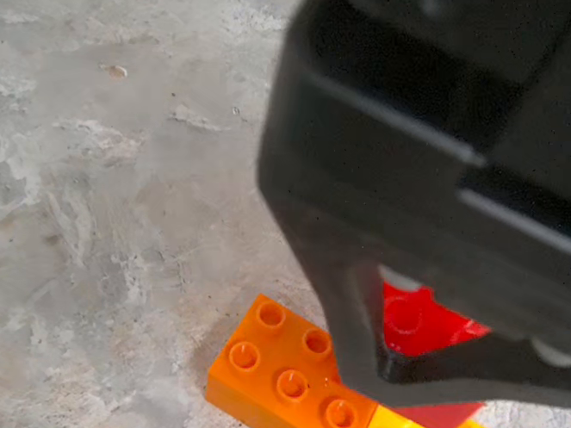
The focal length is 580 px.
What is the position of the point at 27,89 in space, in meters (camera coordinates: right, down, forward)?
(-0.101, -0.043, 0.237)

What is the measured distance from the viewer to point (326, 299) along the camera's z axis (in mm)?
88

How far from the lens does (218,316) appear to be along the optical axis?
188 mm

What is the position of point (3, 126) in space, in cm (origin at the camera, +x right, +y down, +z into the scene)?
(-10.5, -2.8, 22.3)

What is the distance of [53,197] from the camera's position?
207 millimetres

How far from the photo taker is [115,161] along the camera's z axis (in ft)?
0.73

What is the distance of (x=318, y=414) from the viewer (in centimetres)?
16.0

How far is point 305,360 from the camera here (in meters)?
0.17

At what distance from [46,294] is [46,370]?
0.082 feet

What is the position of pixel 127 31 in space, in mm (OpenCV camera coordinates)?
(-69, -71, 268)

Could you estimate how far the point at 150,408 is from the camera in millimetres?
165

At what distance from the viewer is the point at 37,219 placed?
200mm

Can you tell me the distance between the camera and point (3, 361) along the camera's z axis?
6.57 inches
